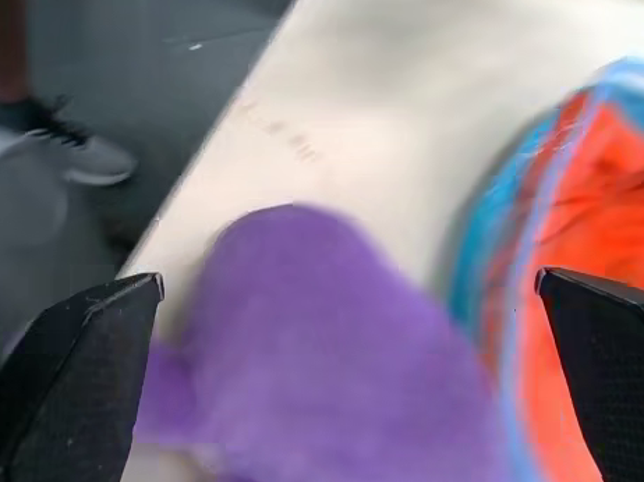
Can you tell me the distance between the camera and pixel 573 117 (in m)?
0.216

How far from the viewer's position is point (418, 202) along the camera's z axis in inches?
8.49

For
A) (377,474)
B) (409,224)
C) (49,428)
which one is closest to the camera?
(49,428)

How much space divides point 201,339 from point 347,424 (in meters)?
0.041

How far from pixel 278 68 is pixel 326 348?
0.511 feet

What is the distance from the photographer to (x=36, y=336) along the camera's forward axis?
0.072 meters

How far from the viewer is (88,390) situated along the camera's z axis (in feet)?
0.233

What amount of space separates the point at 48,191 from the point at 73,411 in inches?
11.92

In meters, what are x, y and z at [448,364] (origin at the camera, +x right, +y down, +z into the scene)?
(0.030, 0.029, 0.129)

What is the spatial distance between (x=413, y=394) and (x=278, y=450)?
0.107ft

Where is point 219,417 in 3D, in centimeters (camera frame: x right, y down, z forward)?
(-2.3, 4.0, 12.5)

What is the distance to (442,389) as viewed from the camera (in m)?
0.126

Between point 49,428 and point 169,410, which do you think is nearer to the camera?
point 49,428

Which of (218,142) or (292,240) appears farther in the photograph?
(218,142)

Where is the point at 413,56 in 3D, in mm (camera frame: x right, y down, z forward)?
(45, -92, 274)

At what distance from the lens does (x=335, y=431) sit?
0.396 feet

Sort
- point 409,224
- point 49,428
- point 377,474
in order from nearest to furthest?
point 49,428, point 377,474, point 409,224

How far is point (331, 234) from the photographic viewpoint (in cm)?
14.4

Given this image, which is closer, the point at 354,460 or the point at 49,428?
the point at 49,428

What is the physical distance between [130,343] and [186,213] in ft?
0.333

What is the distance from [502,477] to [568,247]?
0.115 m

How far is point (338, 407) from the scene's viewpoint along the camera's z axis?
122mm

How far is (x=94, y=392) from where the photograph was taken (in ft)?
0.239
